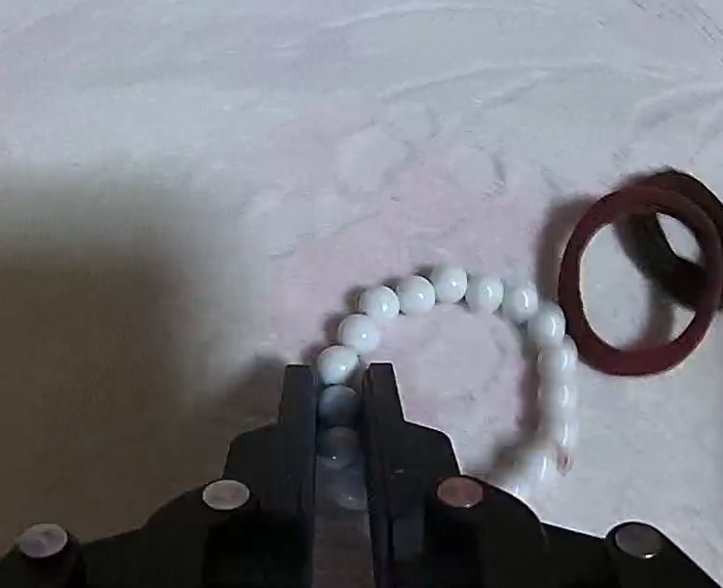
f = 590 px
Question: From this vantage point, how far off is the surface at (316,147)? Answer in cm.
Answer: About 16.9 cm

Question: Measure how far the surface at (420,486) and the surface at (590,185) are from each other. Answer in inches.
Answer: About 4.8 in

